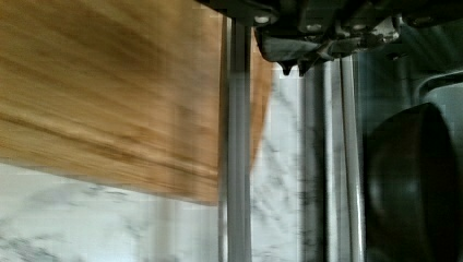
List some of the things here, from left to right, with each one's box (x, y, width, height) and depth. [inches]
- wooden cutting board: [0, 0, 272, 204], 7.1 in
- black pan: [365, 104, 95, 158], 11.0 in

